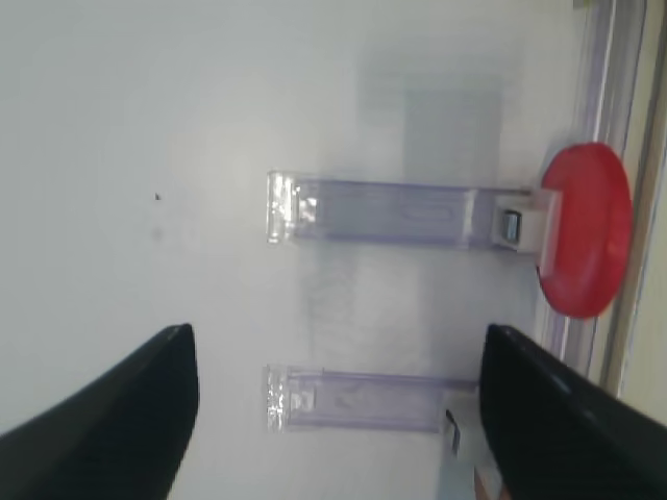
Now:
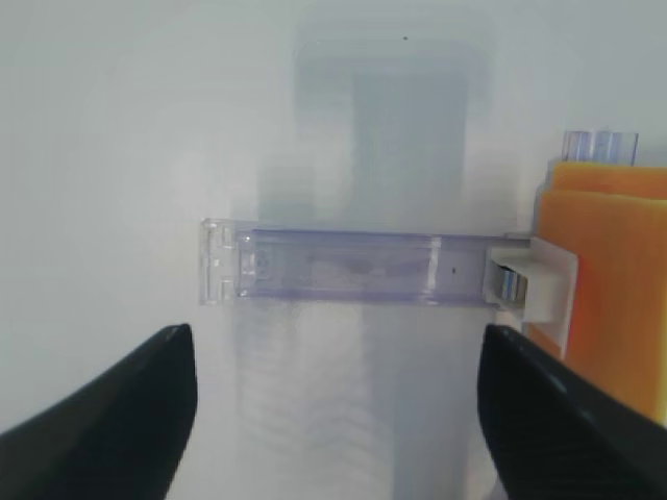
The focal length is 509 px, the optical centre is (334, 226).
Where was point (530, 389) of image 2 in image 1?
on the gripper
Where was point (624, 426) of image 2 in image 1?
on the gripper
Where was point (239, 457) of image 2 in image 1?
[303, 122]
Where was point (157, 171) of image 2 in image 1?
out of view
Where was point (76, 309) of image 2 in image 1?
out of view
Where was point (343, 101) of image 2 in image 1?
out of view
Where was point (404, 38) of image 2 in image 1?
out of view
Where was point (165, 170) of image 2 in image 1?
out of view
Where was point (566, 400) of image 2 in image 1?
on the gripper
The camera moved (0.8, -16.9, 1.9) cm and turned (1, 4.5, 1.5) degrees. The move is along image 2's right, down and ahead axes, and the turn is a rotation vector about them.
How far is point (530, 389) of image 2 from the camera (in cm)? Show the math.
Match in image 1: it moves with the camera, so can't triangulate
Estimated depth ≈ 9.2 cm
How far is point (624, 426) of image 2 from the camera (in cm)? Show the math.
Match in image 1: it moves with the camera, so can't triangulate
Estimated depth ≈ 7.6 cm
